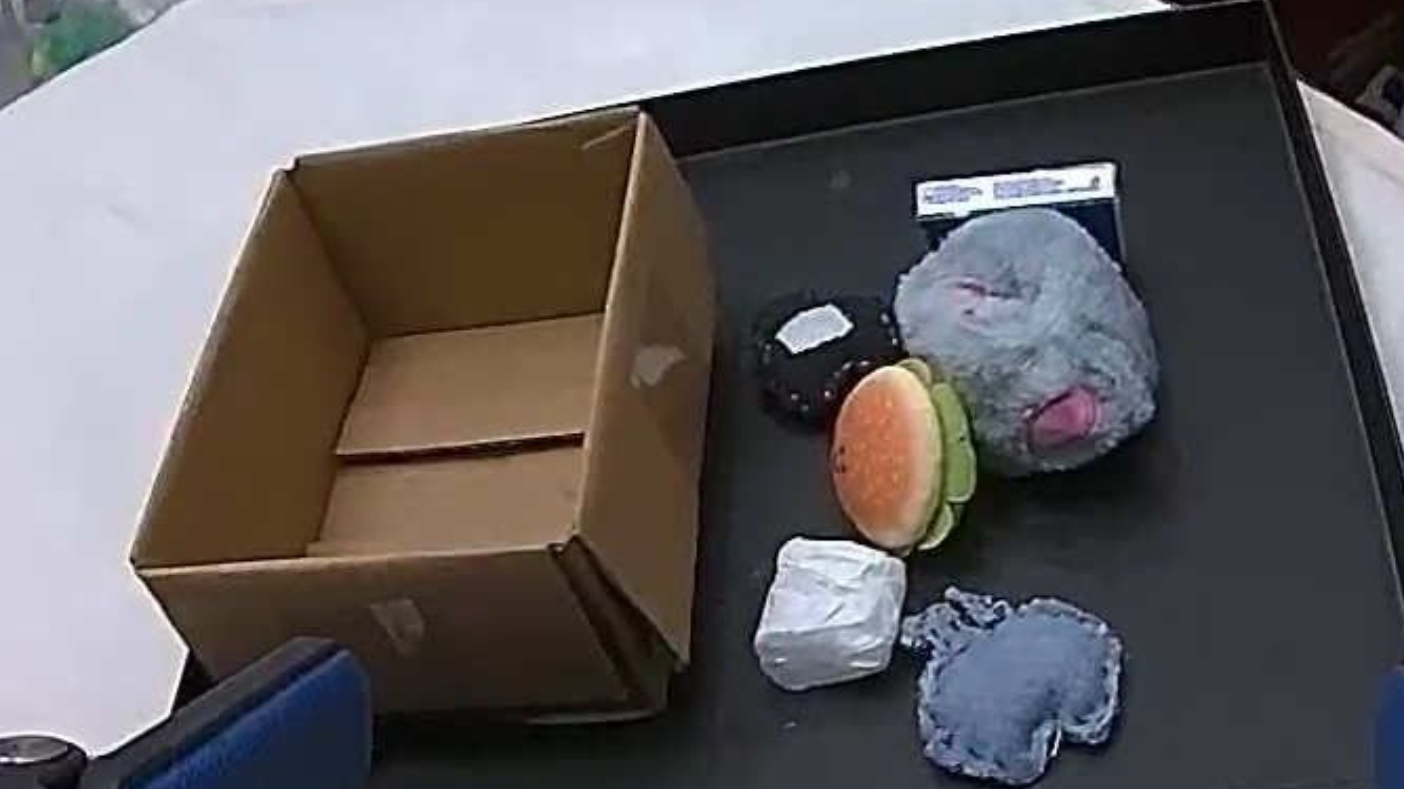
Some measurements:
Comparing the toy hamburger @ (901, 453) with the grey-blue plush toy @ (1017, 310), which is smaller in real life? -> The toy hamburger.
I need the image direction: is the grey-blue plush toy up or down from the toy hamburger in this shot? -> Up.
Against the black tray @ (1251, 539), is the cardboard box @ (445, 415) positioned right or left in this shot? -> Left.
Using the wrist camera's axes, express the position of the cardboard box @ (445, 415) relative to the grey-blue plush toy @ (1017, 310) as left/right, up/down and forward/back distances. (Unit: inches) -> 8.3 inches to the left, then 1.7 inches down, then 3.4 inches forward.
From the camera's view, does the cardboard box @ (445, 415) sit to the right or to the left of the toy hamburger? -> Left.
